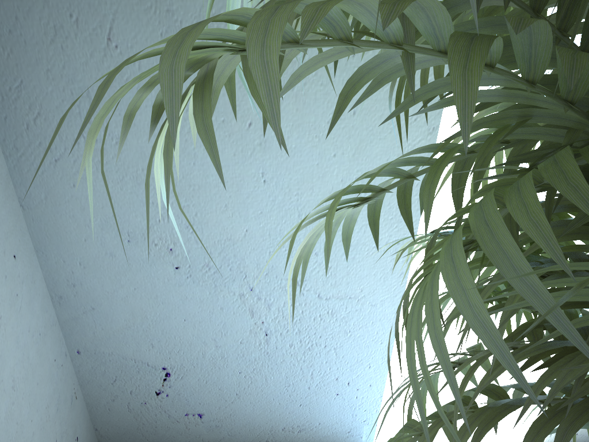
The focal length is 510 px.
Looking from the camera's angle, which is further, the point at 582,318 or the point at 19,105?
the point at 19,105

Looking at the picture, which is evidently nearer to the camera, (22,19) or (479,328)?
(479,328)

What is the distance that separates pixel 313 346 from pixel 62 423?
88 cm

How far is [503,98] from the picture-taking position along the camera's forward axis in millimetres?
301

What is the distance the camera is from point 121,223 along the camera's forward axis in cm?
145

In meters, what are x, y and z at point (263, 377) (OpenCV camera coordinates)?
(-0.11, 0.57, 1.85)

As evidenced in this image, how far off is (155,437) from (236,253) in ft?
3.32

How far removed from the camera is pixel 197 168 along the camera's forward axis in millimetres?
1353

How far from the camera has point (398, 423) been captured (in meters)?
2.32

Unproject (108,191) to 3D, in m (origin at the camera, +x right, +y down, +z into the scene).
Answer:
(-0.07, -0.01, 0.20)

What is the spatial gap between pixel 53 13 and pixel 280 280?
929 mm

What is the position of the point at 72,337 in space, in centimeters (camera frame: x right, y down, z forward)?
(-74, 39, 171)

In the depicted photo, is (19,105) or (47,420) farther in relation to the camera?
(47,420)

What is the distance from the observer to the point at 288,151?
1.33m

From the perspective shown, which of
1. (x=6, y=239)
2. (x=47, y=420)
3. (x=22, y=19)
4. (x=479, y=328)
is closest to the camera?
(x=479, y=328)

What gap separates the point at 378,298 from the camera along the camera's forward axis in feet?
5.38

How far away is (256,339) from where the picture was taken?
1.73m

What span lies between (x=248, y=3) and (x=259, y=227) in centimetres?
107

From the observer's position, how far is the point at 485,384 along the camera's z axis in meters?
0.33

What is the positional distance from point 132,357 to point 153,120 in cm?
166

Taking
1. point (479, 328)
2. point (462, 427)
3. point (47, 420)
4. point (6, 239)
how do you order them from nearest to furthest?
point (479, 328)
point (462, 427)
point (6, 239)
point (47, 420)

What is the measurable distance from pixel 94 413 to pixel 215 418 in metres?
0.46

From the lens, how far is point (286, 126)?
1290mm
